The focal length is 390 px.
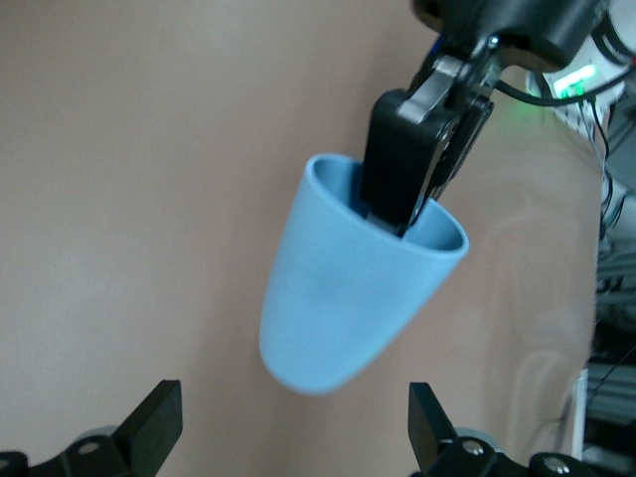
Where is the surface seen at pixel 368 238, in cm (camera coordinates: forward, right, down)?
(21.4, 2.6, -0.2)

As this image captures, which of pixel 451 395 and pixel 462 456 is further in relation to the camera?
pixel 451 395

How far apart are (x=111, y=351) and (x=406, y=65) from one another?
63.3 cm

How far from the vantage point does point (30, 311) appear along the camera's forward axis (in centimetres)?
39.9

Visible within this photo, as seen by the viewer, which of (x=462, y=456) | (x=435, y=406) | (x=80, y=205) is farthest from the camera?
(x=80, y=205)

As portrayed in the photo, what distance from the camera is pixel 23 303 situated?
398 millimetres

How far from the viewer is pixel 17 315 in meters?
0.40

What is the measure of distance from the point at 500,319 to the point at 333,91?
0.47m

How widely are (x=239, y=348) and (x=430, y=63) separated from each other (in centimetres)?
38.1

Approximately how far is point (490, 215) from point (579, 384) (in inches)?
13.26

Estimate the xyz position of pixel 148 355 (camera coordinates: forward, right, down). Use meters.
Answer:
(0.434, -0.196, 0.128)

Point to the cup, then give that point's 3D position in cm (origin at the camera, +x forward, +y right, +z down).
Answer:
[343,298], at (23.8, 1.4, 3.4)

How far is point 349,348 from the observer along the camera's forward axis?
0.26m

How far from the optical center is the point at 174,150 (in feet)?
1.61

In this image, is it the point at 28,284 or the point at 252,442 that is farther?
the point at 252,442

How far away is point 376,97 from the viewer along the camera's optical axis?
0.64 meters

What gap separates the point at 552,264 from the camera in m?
0.72

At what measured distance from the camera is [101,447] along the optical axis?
0.340ft
